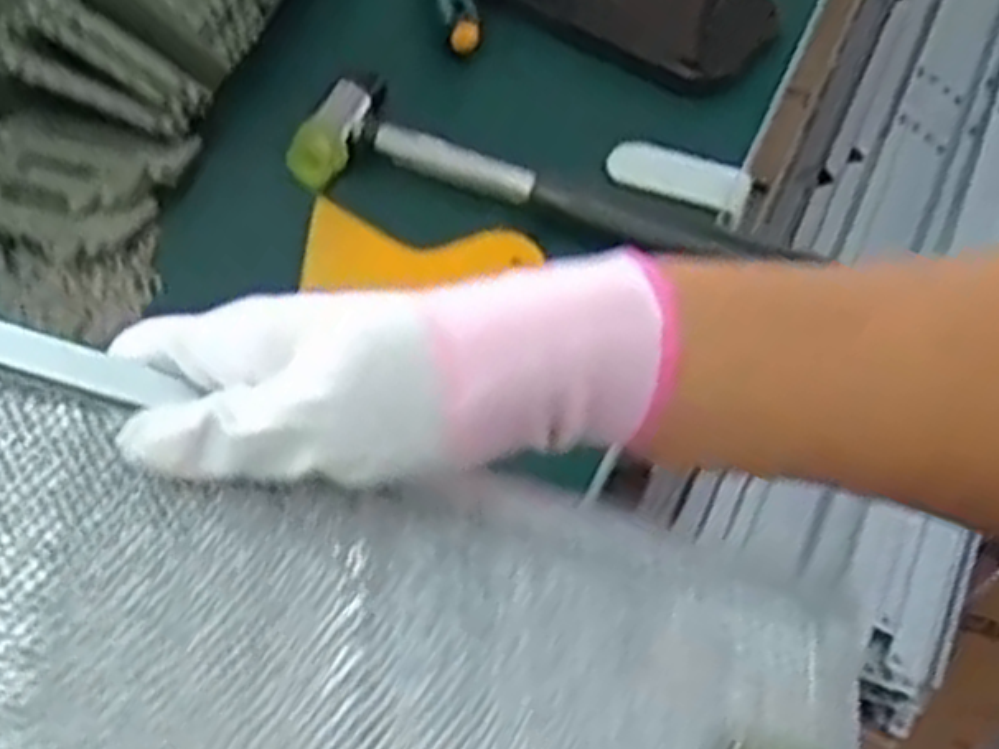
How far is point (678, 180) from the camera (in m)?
0.561
